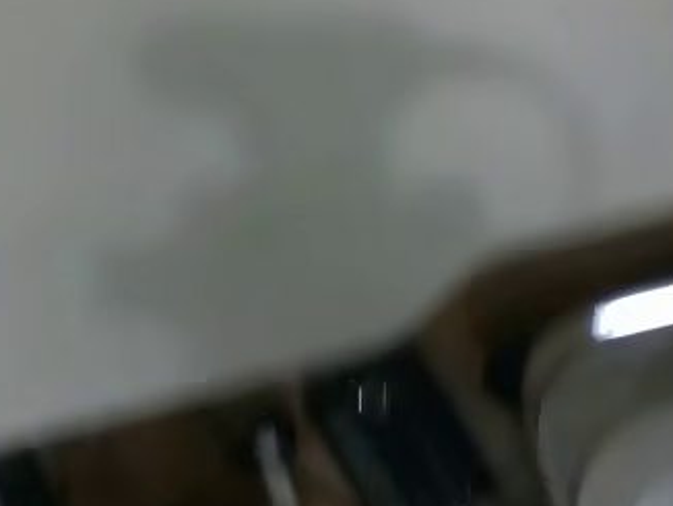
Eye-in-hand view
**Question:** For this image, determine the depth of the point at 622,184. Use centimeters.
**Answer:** 47.1

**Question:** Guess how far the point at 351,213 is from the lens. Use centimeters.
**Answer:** 47.5

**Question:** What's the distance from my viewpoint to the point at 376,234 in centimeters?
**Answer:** 47.6

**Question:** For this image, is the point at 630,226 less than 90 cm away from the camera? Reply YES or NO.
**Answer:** YES

